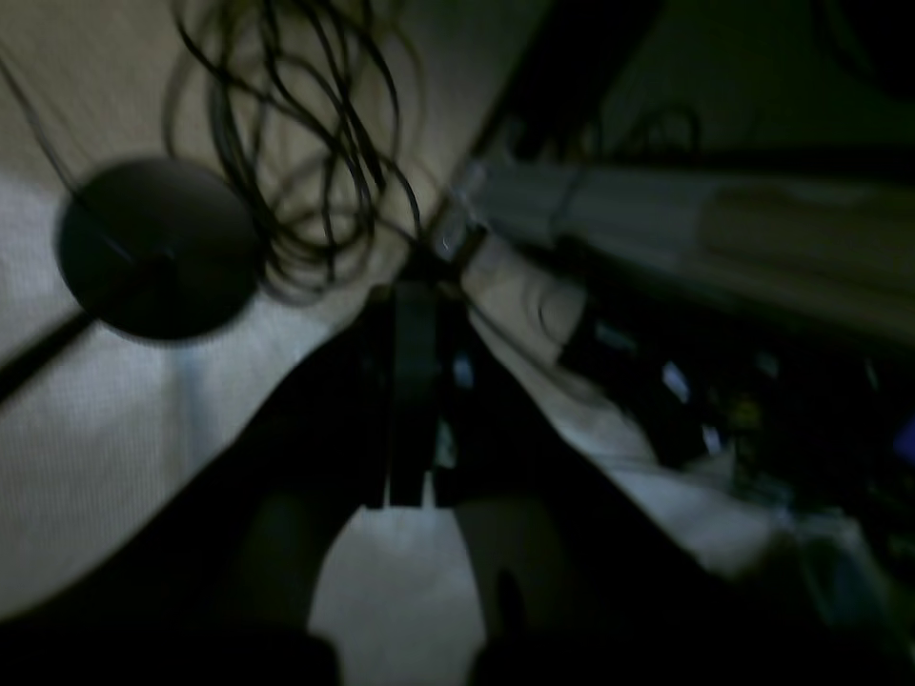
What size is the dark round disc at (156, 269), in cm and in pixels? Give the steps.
Real size ~ 23.9 cm
Endpoints: (156, 156), (156, 339)
Size in the image = 339 - 156 = 183 px
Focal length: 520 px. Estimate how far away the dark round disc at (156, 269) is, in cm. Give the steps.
Distance = focal length * real size / size in the image = 520 * 23.9 / 183 = 67.9 cm
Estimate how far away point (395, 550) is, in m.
0.966
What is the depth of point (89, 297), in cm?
66.6
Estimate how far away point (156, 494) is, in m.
0.812
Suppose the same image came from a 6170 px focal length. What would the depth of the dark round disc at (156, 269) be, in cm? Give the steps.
Distance = focal length * real size / size in the image = 6170 * 23.9 / 183 = 805.8 cm
